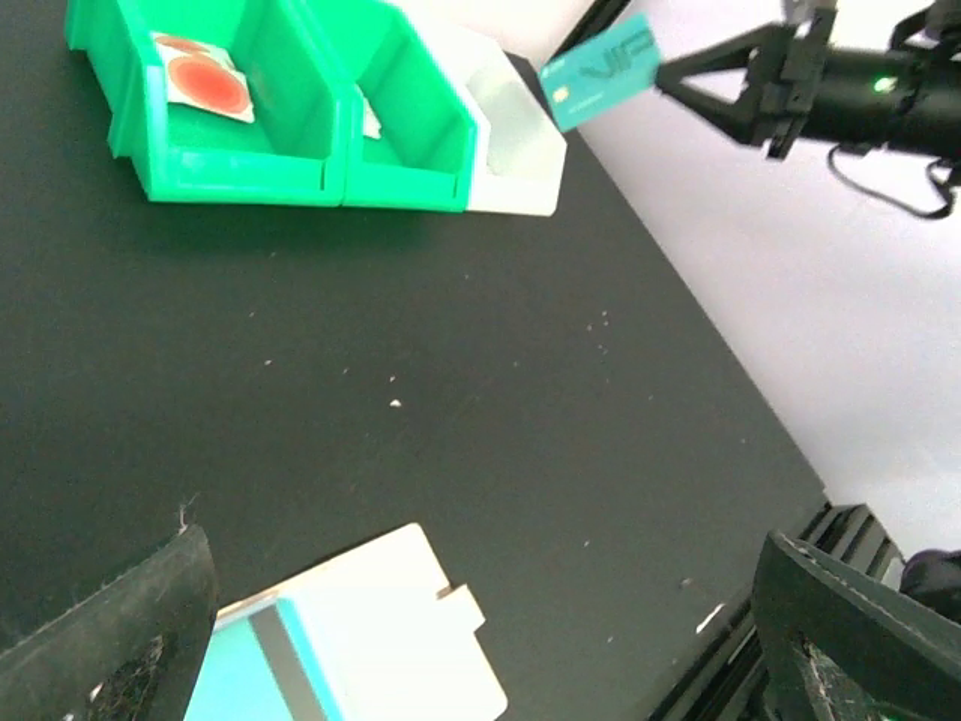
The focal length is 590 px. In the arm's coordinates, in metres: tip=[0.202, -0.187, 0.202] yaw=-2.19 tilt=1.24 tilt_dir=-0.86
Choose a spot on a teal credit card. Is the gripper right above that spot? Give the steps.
Teal credit card: at (608, 68)
Spot straight below the gripper: below the image
Offset right in the image ~ 0.116 m
Offset up in the image ~ 0.398 m
Image right, in the arm's axes = (cos(yaw), sin(yaw)) = (cos(-2.19), sin(-2.19)) = (-0.580, -0.814)
Image up, in the arm's axes = (-sin(yaw), cos(yaw)) = (0.814, -0.580)
Move = offset right * image right + offset up * image up = 0.116 * (-0.580, -0.814) + 0.398 * (0.814, -0.580) = (0.257, -0.325) m
Goal = tip + move = (0.202, -0.187) + (0.257, -0.325) = (0.459, -0.512) m
Distance to move = sqrt(0.257**2 + (-0.325)**2) = 0.414 m
Lined up (within 0.02 m)? 0.414 >= 0.02, so no
